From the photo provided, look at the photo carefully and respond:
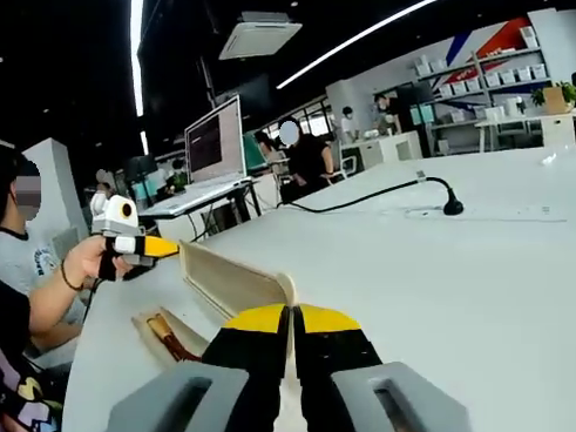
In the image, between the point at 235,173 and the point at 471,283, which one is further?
the point at 235,173

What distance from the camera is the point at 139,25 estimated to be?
4.755 ft

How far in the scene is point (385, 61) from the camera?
4.320m

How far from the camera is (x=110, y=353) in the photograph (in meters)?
0.218

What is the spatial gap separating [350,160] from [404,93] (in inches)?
54.23

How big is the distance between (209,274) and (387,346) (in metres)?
0.186

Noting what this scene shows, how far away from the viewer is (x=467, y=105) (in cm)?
331.5

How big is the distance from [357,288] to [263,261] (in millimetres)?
192

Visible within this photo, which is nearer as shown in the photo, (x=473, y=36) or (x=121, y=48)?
(x=121, y=48)

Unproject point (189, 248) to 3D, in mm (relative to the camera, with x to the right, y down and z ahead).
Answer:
(-121, 42, 288)

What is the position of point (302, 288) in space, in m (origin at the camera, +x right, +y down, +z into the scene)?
(0.017, 0.090, 0.298)

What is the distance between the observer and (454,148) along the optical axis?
12.674 ft

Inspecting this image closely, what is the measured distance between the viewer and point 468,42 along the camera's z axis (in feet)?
9.112

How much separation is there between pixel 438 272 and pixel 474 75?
4857 millimetres

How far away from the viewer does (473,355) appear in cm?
11.8

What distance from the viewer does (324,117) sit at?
5.358 m

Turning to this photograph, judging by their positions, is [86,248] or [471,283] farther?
[86,248]
